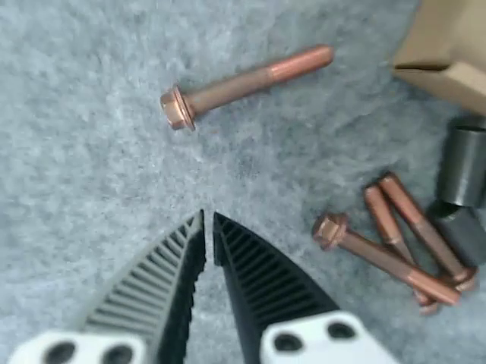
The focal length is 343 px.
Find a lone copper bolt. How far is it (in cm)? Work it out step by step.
Pixel: (243, 80)
Opposite edges: (167, 116), (306, 49)
Apparent size = sqrt((306 - 167)^2 + (116 - 49)^2) = 154 px
Real size ≈ 6.3 cm
Distance from the camera = focal length * real size / apparent size = 343 * 6.3 / 154 = 14.0 cm
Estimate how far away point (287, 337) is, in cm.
7.4
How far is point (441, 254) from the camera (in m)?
0.163
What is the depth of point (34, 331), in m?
0.179
